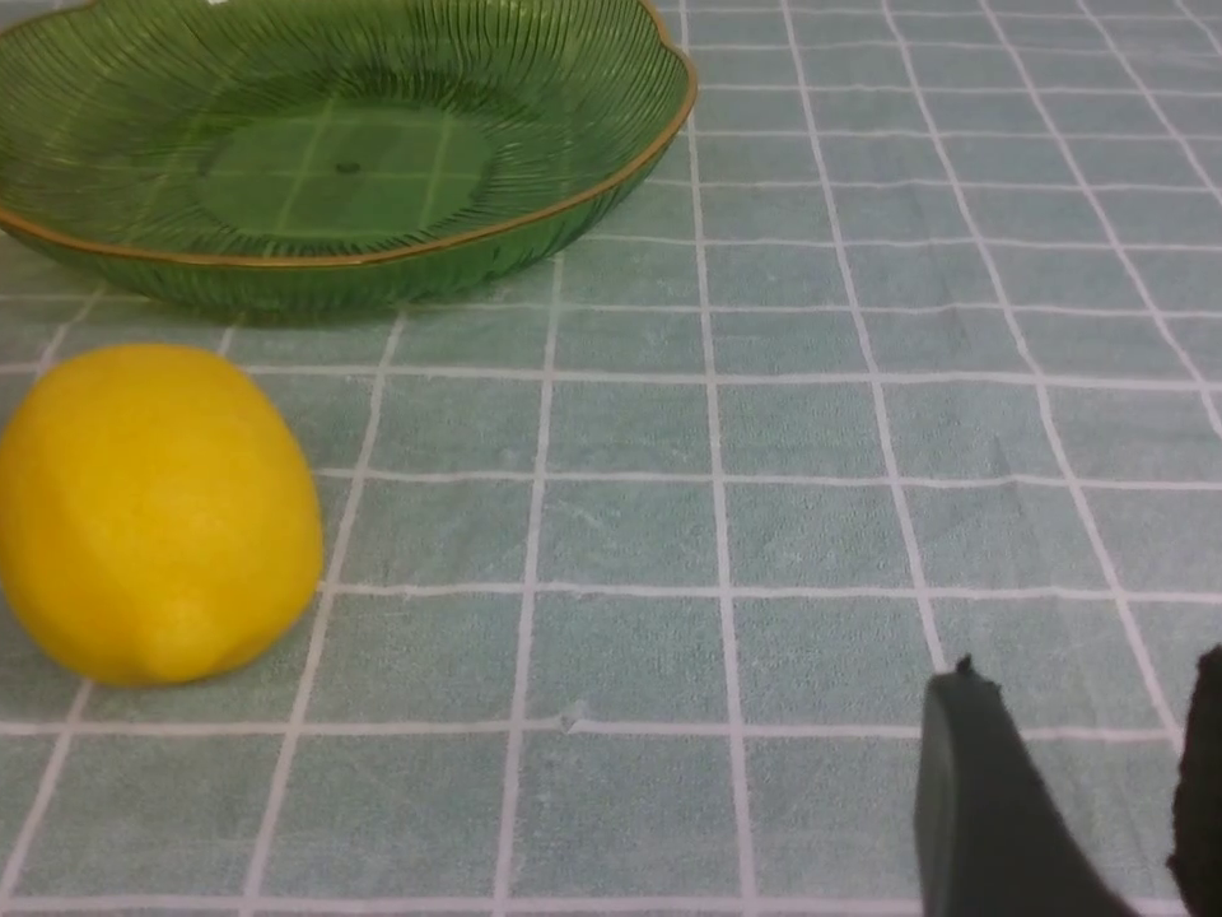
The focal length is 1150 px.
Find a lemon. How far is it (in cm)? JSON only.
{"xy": [150, 494], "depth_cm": 23.2}
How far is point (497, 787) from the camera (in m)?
0.243
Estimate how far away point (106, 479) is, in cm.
23.2
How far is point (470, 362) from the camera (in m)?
0.349
